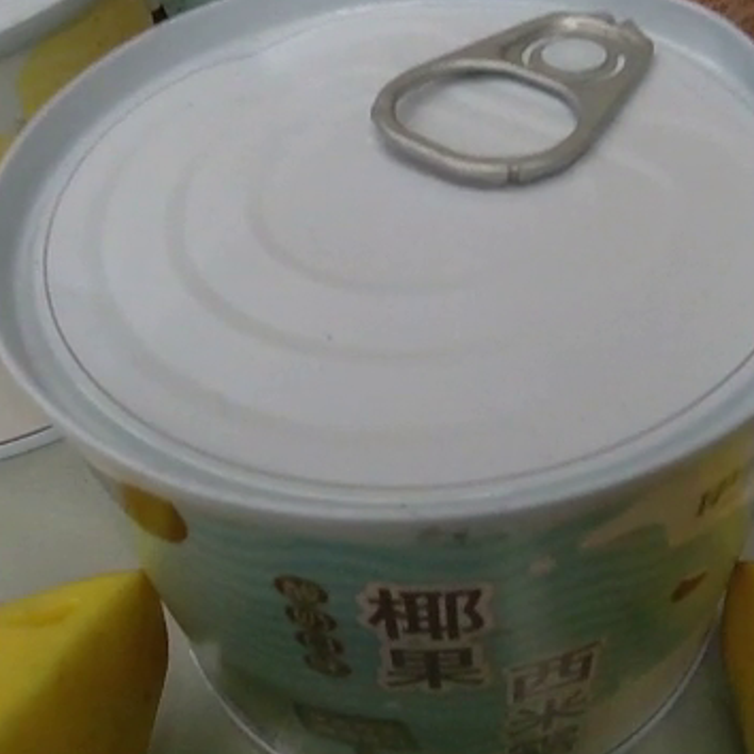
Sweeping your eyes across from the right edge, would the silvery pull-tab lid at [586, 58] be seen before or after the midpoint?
Before.
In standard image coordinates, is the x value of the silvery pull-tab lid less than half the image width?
No.
